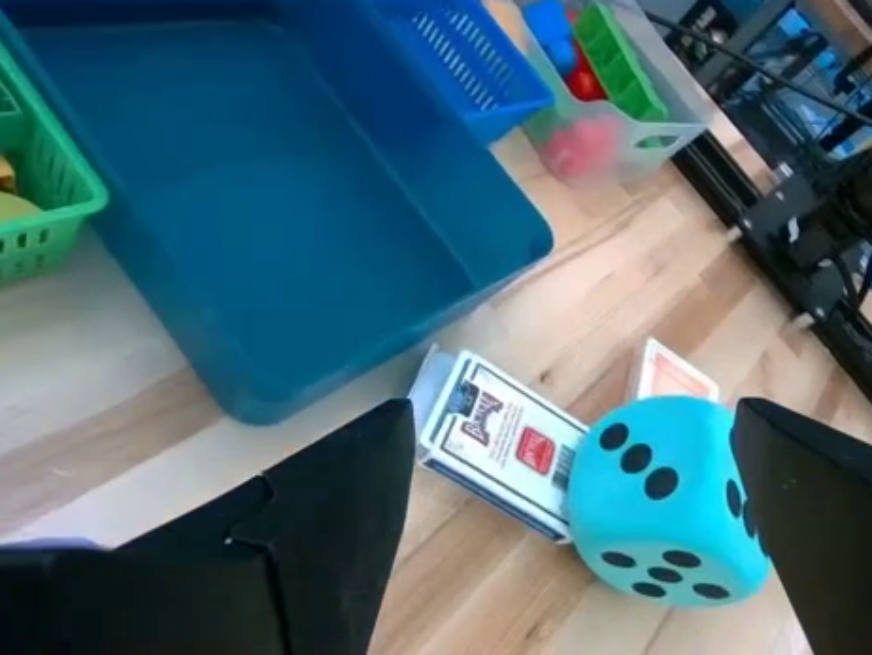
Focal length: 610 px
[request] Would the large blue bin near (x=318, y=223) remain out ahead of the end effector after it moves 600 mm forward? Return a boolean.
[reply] False
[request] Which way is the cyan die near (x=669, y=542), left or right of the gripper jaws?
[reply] Right.
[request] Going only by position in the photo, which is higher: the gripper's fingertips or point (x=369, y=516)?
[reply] The gripper's fingertips.
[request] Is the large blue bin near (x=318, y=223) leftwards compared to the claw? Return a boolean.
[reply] True
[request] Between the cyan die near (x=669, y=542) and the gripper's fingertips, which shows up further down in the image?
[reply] The cyan die near (x=669, y=542).
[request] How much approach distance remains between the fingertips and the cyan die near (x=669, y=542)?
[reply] ~12.2 cm.
